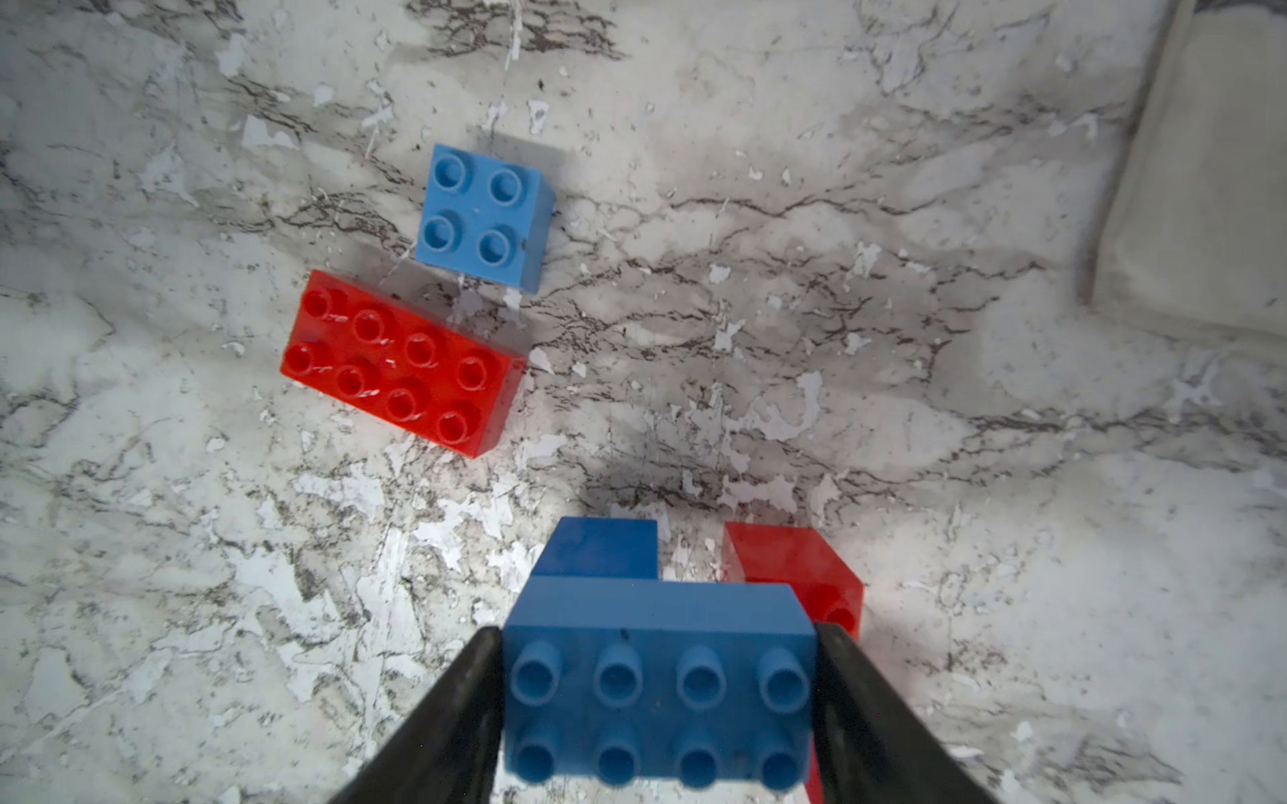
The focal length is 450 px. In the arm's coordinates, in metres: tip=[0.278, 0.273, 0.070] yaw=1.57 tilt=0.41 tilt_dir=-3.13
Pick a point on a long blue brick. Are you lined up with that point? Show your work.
Long blue brick: at (600, 548)
Spot straight below the gripper: (650, 656)
Error right in the image ≈ -0.013 m
Error up in the image ≈ 0.010 m
Image right, in the arm's axes = (cos(yaw), sin(yaw)) = (cos(1.57), sin(1.57)) = (0.001, 1.000)
Image up, in the arm's axes = (-sin(yaw), cos(yaw)) = (-1.000, 0.001)
Move = error right * image right + error up * image up = -0.013 * (0.001, 1.000) + 0.010 * (-1.000, 0.001) = (-0.010, -0.013) m
New position = tip + move = (0.278, 0.273) + (-0.010, -0.013) = (0.268, 0.260) m
Distance to move = sqrt((-0.010)^2 + (-0.013)^2) = 0.016 m
Lined up (within 0.02 m)? 0.016 < 0.02, so yes
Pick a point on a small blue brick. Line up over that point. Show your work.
Small blue brick: at (489, 199)
Spot straight below the gripper: (650, 656)
Error right in the image ≈ -0.047 m
Error up in the image ≈ 0.102 m
Image right, in the arm's axes = (cos(yaw), sin(yaw)) = (cos(1.57), sin(1.57)) = (0.001, 1.000)
Image up, in the arm's axes = (-sin(yaw), cos(yaw)) = (-1.000, 0.001)
Move = error right * image right + error up * image up = -0.047 * (0.001, 1.000) + 0.102 * (-1.000, 0.001) = (-0.102, -0.047) m
New position = tip + move = (0.278, 0.273) + (-0.102, -0.047) = (0.176, 0.226) m
Distance to move = sqrt((-0.102)^2 + (-0.047)^2) = 0.112 m
Lined up already (within 0.02 m)? 0.112 >= 0.02, so no
